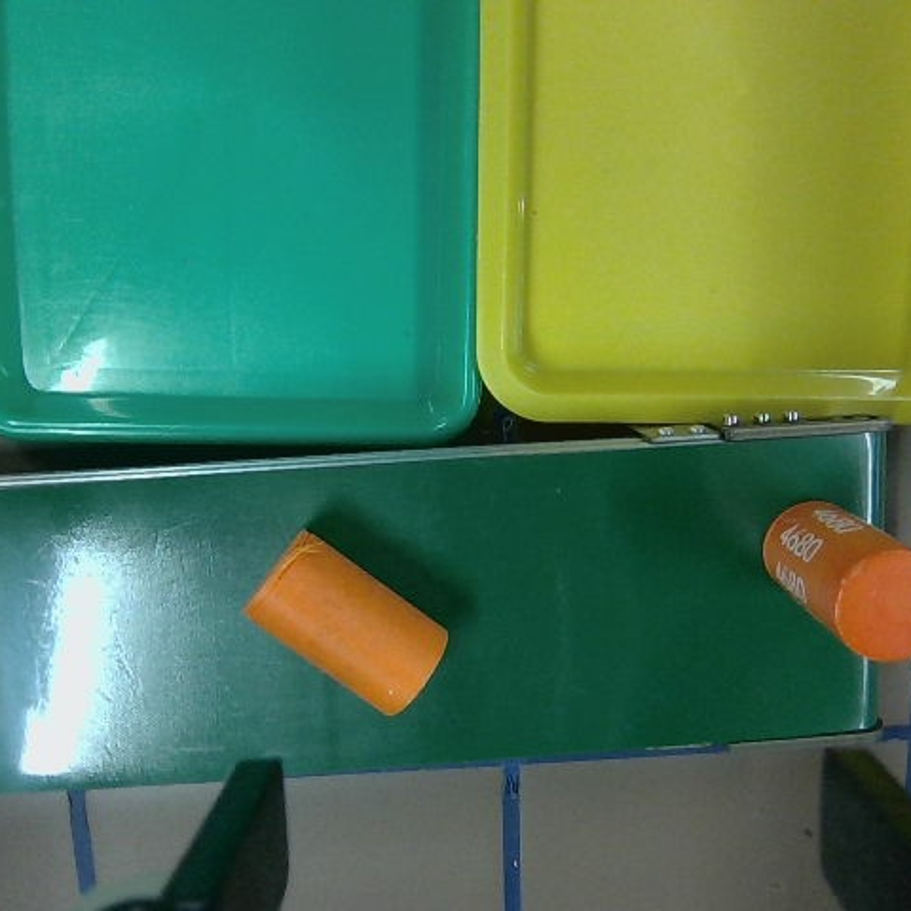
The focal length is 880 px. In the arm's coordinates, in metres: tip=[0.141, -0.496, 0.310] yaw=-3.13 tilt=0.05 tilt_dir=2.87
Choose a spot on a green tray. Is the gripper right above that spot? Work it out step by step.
Green tray: pixel (209, 200)
Where the gripper would land: (483, 515)
Gap right in the image: about -0.130 m
Gap up in the image: about 0.152 m
Image right, in the arm's axes = (cos(yaw), sin(yaw)) = (cos(-3.13), sin(-3.13)) = (-1.000, -0.012)
Image up, in the arm's axes = (-sin(yaw), cos(yaw)) = (0.012, -1.000)
Move = gap right * image right + gap up * image up = -0.130 * (-1.000, -0.012) + 0.152 * (0.012, -1.000) = (0.132, -0.150) m
New position = tip + move = (0.141, -0.496) + (0.132, -0.150) = (0.273, -0.646) m
Distance to move = sqrt(0.132^2 + (-0.150)^2) = 0.200 m
Lined up (within 0.02 m)? 0.200 >= 0.02, so no
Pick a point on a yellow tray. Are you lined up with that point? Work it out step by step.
Yellow tray: pixel (750, 200)
Where the gripper would land: (483, 515)
Gap right in the image: about 0.143 m
Gap up in the image: about 0.148 m
Image right, in the arm's axes = (cos(yaw), sin(yaw)) = (cos(-3.13), sin(-3.13)) = (-1.000, -0.012)
Image up, in the arm's axes = (-sin(yaw), cos(yaw)) = (0.012, -1.000)
Move = gap right * image right + gap up * image up = 0.143 * (-1.000, -0.012) + 0.148 * (0.012, -1.000) = (-0.141, -0.150) m
New position = tip + move = (0.141, -0.496) + (-0.141, -0.150) = (0.000, -0.646) m
Distance to move = sqrt((-0.141)^2 + (-0.150)^2) = 0.206 m
Lined up (within 0.02 m)? 0.206 >= 0.02, so no
